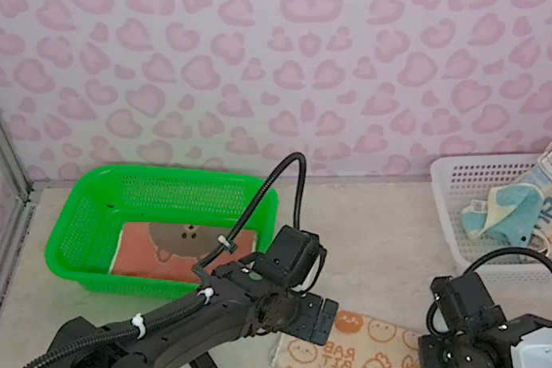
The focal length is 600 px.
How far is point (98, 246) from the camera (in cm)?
112.0
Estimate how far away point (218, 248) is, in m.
0.76
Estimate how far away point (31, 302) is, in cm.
105.6
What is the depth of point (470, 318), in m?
0.73
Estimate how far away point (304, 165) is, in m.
0.81
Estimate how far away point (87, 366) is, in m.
0.54
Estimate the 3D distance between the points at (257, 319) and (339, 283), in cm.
43.7
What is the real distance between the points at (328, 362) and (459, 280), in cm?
28.9
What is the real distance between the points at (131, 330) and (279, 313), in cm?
20.5
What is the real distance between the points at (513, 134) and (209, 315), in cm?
83.8
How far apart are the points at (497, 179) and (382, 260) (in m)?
0.28
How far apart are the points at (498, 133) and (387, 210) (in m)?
0.26
